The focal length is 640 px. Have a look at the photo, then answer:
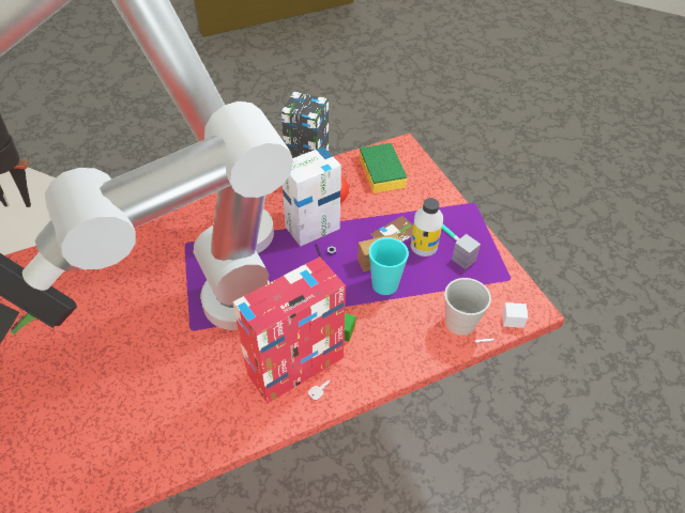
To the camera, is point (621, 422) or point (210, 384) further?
point (621, 422)

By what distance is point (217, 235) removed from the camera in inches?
40.07

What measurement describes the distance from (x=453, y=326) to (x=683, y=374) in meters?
1.430

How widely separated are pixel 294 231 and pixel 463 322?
37.9 cm

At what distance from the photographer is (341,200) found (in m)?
1.324

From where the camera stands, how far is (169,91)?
0.983 meters

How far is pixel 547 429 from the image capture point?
2.029m

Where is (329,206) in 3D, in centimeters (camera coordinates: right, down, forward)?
(-2.6, -9.6, 123.8)

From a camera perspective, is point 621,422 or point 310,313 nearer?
point 310,313

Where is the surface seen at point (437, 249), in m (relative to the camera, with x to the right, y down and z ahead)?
(0.188, -0.014, 1.275)

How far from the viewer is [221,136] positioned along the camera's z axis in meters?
0.906

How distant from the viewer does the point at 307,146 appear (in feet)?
4.197

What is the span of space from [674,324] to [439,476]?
3.455 ft

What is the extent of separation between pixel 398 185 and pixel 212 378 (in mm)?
573

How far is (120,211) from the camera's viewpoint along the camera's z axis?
86.0 centimetres

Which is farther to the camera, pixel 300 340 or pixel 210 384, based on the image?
pixel 210 384

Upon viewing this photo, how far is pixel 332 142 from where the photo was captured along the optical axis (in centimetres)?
290.5
